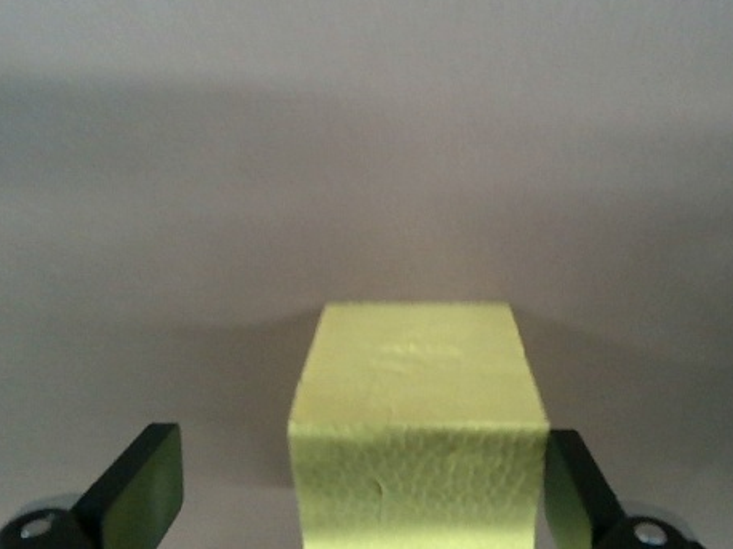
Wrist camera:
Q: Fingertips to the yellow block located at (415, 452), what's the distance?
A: about 31 millimetres
